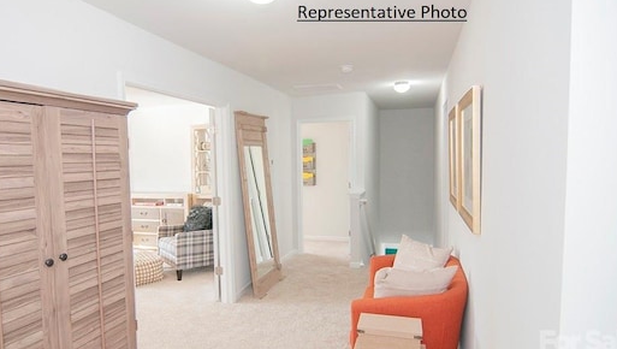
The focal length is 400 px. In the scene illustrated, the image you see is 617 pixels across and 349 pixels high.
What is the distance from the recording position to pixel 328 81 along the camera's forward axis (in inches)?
200

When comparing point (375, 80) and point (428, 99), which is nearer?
point (375, 80)

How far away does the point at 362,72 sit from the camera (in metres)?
4.62

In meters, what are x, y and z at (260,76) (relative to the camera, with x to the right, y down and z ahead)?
(-0.58, -1.16, 4.76)

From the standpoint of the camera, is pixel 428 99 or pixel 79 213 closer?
pixel 79 213

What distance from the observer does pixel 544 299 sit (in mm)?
1118

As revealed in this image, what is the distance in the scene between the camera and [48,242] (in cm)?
179

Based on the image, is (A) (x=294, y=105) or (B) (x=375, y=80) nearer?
(B) (x=375, y=80)

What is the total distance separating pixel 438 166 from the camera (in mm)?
6415

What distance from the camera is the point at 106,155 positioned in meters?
2.16

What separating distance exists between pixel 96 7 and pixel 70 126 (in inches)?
39.6

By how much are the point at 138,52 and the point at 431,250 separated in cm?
271

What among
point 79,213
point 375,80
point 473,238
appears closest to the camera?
point 79,213

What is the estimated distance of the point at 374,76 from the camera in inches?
191

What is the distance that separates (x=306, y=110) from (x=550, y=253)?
5.42 m

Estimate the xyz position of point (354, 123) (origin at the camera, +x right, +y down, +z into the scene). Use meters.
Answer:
(0.67, -0.76, 6.09)

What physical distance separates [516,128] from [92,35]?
2.43m

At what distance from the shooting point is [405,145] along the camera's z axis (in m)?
8.54

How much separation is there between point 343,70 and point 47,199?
3.32m

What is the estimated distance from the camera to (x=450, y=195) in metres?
3.99

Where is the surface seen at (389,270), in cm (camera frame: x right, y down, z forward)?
(55, 66, 281)

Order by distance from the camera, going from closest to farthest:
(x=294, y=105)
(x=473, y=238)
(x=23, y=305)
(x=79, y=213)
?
1. (x=23, y=305)
2. (x=79, y=213)
3. (x=473, y=238)
4. (x=294, y=105)

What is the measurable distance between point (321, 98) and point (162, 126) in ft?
9.69
